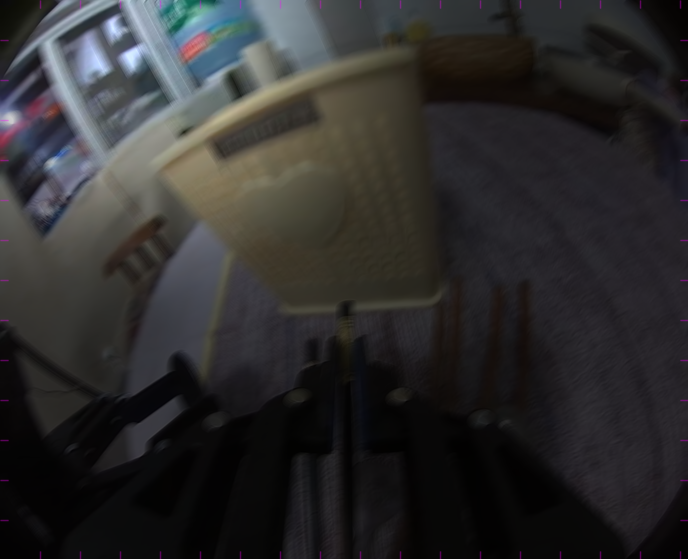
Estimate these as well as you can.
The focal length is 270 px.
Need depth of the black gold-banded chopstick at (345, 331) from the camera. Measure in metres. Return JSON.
{"result_m": 0.126}
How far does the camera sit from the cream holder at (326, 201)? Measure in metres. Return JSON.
{"result_m": 0.118}
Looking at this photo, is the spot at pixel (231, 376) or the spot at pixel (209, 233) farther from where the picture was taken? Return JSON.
{"result": "spot at pixel (209, 233)"}
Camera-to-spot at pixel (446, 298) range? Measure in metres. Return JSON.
{"result_m": 0.175}
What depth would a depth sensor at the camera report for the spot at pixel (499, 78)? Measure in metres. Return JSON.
{"result_m": 0.434}
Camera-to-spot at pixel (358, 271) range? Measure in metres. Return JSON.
{"result_m": 0.161}
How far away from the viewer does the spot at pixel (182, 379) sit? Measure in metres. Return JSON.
{"result_m": 0.138}
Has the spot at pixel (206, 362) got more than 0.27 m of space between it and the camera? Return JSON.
{"result": false}
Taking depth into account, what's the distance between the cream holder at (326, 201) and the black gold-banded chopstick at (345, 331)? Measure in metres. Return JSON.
{"result_m": 0.062}
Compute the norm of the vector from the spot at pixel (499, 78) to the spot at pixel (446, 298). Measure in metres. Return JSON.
{"result_m": 0.654}
